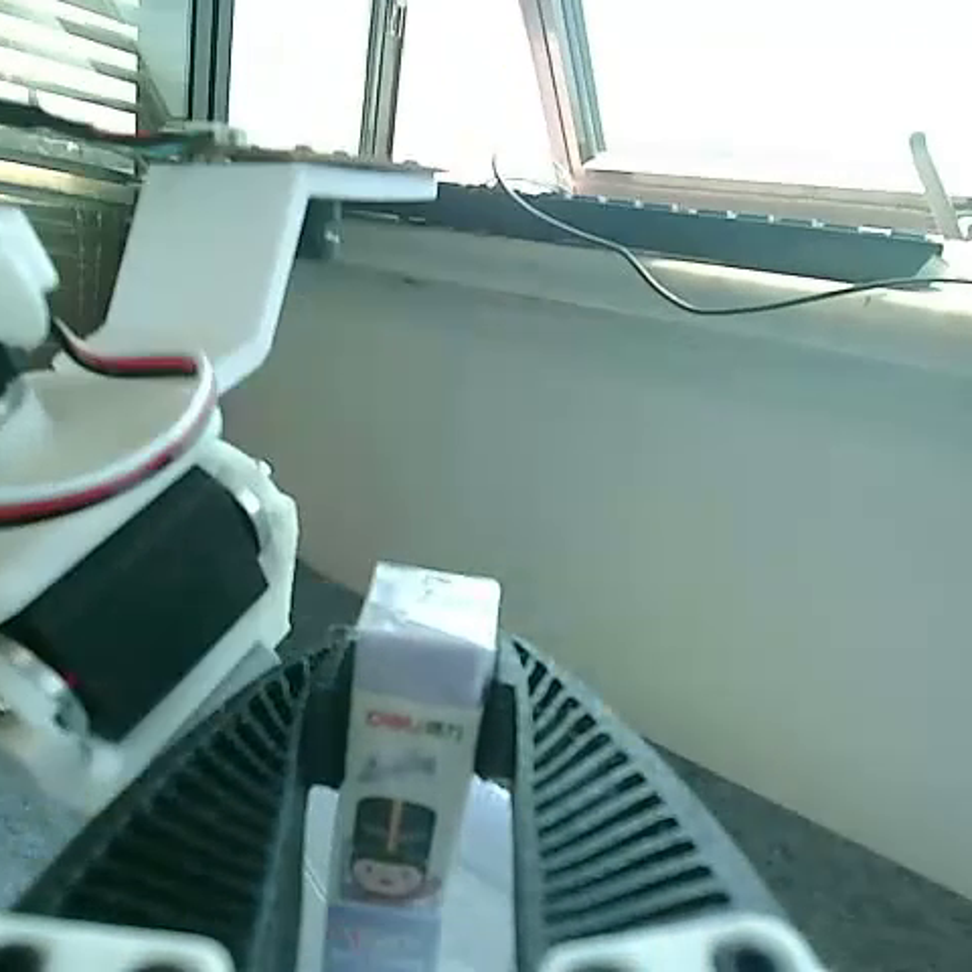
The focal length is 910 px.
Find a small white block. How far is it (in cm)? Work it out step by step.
Location: (410, 780)
Opposite edges: (344, 766), (473, 780)
Size in pixels = √((473 − 344)² + (780 − 766)²) = 130 px
Real size ≈ 1.7 cm
Distance from the camera = focal length × real size / size in pixels = 910 × 1.7 / 130 = 11.9 cm
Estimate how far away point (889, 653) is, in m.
0.431
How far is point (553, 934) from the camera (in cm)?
7.8
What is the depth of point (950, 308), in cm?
36.7
